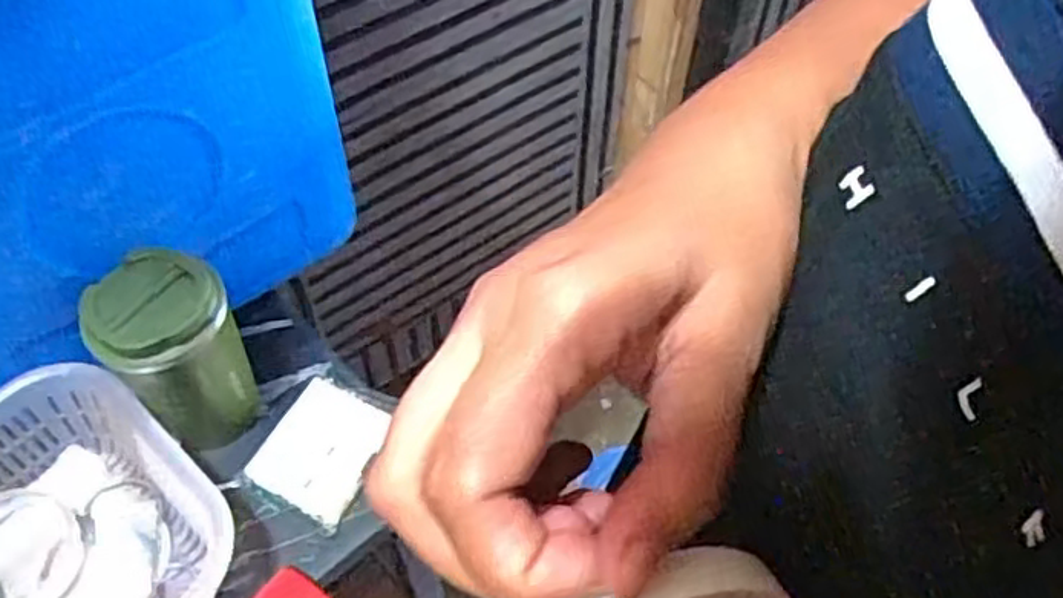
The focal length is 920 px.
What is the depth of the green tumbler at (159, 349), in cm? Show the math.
Edge pixels: (103, 276), (253, 426)
Real size: about 14.2 cm
Size in pixels = sqrt((253 - 103)^2 + (426 - 276)^2) = 212 px
Distance = focal length * real size / size in pixels = 920 * 14.2 / 212 = 61.6 cm
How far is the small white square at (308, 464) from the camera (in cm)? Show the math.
Edge pixels: (357, 392), (286, 502)
Real size: about 9.1 cm
Size in pixels = sqrt((357 - 286)^2 + (502 - 392)^2) = 131 px
Distance = focal length * real size / size in pixels = 920 * 9.1 / 131 = 63.9 cm
